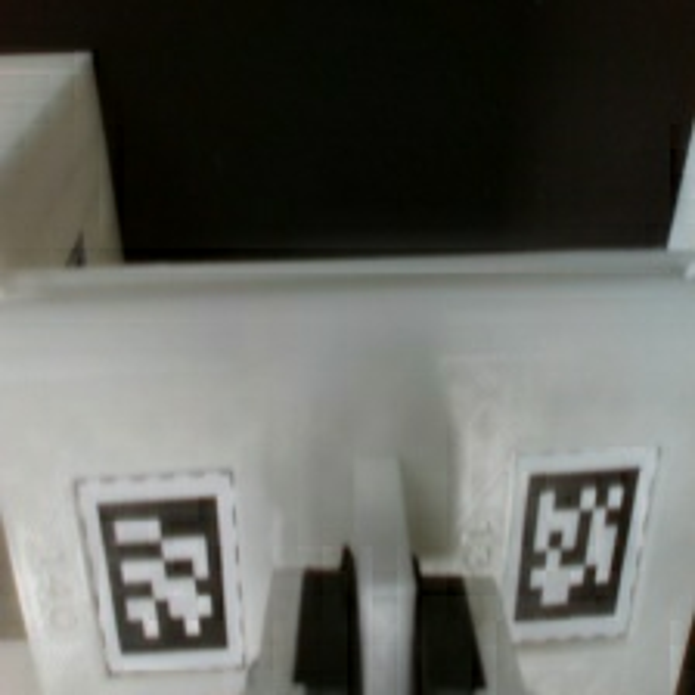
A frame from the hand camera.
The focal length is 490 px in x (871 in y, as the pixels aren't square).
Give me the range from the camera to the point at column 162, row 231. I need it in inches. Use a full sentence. The distance between the lens and the point at column 162, row 231 is 5.3 in.
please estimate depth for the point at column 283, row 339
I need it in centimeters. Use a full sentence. The distance between the lens and the point at column 283, row 339 is 7.5 cm.
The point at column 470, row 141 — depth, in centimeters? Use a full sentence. From the viewpoint of this photo, the point at column 470, row 141 is 13.2 cm away.
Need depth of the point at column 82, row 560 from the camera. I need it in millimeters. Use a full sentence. From where the picture was taken, the point at column 82, row 560 is about 82 mm away.
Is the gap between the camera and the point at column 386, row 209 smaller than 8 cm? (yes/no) No.
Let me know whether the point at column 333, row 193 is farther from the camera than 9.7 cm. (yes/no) Yes.
